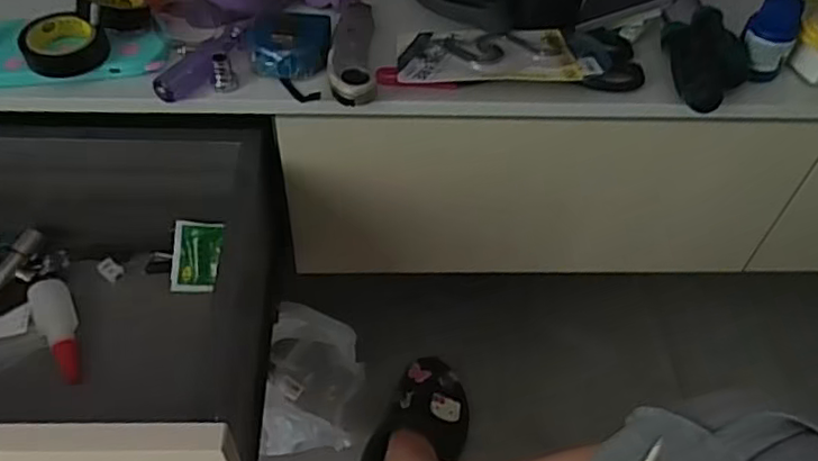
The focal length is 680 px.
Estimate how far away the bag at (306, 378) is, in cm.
84.6
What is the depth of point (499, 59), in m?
0.579
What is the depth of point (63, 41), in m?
0.547
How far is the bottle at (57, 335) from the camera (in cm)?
62.0
